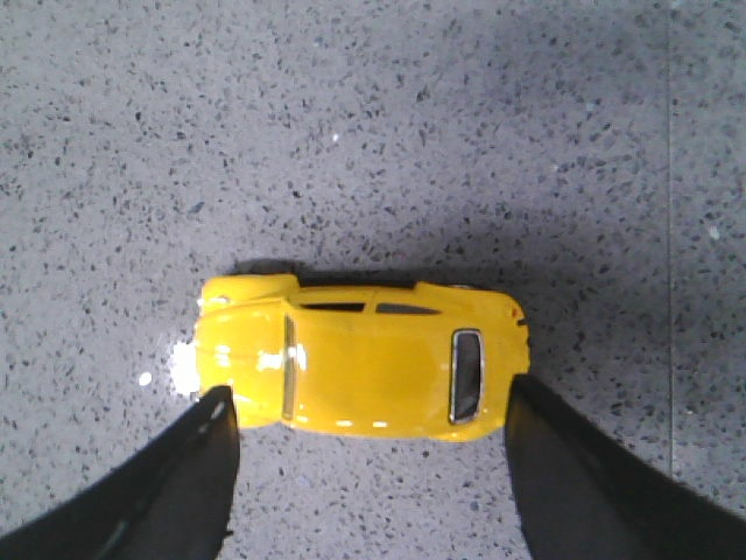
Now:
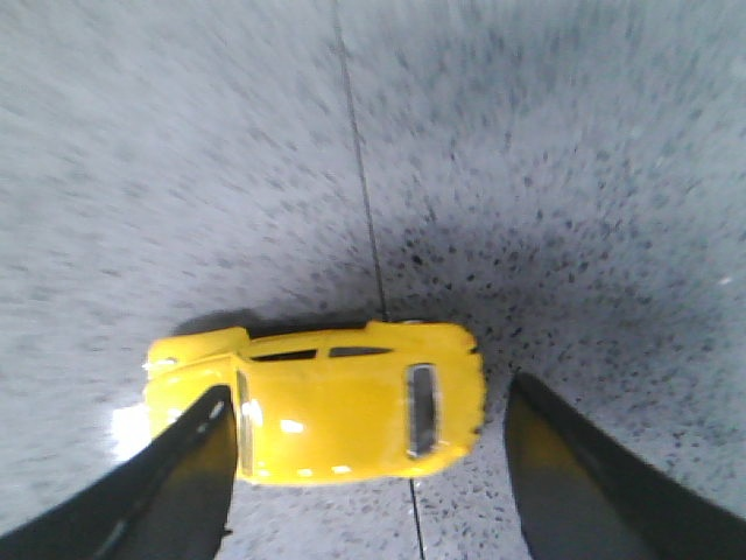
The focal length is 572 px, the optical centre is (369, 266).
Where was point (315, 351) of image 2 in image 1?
moved
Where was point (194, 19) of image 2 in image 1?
out of view
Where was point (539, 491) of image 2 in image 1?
on the gripper
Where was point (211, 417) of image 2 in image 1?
on the gripper
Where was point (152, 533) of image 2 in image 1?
on the gripper
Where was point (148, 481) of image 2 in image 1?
on the gripper
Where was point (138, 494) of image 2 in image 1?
on the gripper
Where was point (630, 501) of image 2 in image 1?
on the gripper
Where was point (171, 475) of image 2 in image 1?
on the gripper
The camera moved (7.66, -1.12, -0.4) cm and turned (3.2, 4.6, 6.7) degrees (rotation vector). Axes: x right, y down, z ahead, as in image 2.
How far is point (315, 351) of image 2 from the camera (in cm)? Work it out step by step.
Match in image 1: it moved, so can't triangulate
Depth by eye ≈ 16.1 cm
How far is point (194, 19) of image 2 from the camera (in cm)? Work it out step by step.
Match in image 1: out of view, so can't triangulate
Depth by eye ≈ 19.3 cm
